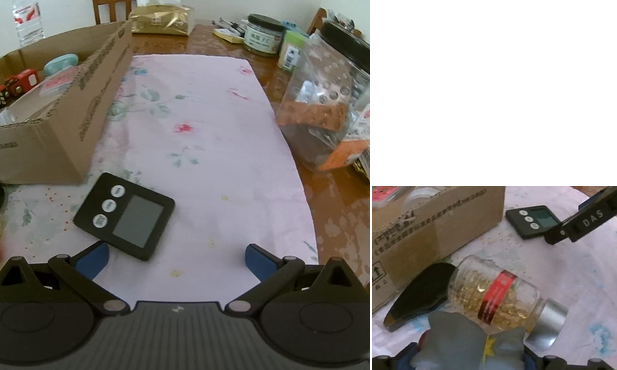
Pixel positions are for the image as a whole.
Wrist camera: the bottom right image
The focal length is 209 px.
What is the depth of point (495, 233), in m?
0.24
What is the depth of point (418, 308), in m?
0.17
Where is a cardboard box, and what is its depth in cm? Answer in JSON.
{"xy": [413, 240], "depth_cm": 16.0}
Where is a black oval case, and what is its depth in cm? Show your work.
Pixel: (422, 293)
Edges: (388, 330), (454, 266)
Apparent size = √((454 − 388)² + (330 − 266)²) = 92 px
Actual size ≈ 8.5 cm
Distance from the camera = focal length × actual size ÷ apparent size = 209 × 8.5 ÷ 92 = 19.3 cm
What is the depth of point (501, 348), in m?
0.12
